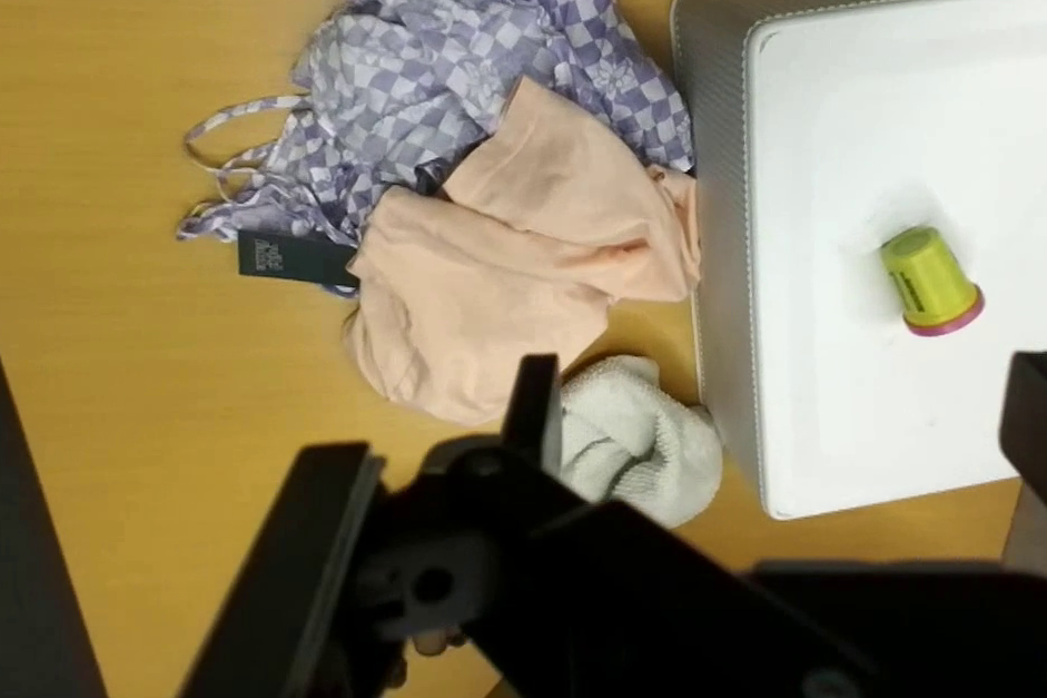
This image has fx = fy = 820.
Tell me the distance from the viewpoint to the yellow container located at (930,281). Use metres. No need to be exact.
0.48 m.
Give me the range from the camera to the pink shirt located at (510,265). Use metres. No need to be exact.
I'd estimate 0.55 m.
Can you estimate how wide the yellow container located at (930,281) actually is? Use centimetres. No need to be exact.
Around 4 cm across.
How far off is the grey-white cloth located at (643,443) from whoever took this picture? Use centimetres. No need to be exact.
Roughly 68 cm.
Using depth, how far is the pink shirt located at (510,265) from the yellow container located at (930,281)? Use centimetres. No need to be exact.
Around 27 cm, point to point.
